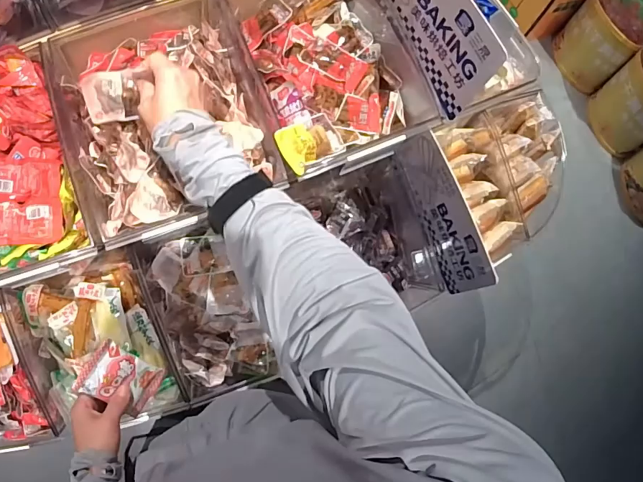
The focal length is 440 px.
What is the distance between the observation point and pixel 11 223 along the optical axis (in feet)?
1.534

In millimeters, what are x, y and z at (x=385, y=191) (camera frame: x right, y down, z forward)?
(127, -95, 865)

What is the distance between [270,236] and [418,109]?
42.7cm

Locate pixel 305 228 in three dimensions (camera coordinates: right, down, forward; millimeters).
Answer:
(-13, -10, 376)

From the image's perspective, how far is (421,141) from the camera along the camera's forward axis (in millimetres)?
692

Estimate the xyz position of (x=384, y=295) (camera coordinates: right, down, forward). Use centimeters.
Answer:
(4.9, 4.2, 33.7)

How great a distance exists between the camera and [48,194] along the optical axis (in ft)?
1.680

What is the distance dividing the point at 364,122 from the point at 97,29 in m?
0.415

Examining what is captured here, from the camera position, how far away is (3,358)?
60.7cm

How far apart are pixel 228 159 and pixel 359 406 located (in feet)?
0.788

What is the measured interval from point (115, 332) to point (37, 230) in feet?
0.951

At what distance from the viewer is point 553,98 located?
2.259m

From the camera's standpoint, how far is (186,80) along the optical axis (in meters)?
0.398

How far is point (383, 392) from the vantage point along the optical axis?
27.0 centimetres

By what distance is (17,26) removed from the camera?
1.448 ft

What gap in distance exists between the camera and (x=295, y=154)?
53.6cm
